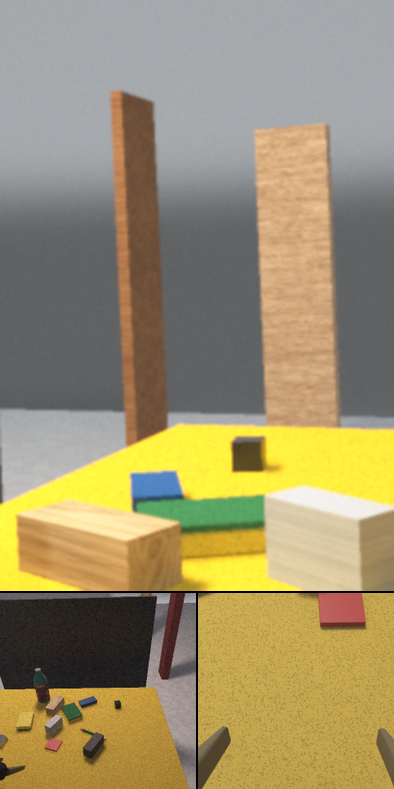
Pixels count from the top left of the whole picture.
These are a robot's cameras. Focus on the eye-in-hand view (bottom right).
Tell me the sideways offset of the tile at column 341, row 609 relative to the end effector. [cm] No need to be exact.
right by 4
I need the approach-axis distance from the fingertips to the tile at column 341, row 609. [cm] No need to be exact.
18
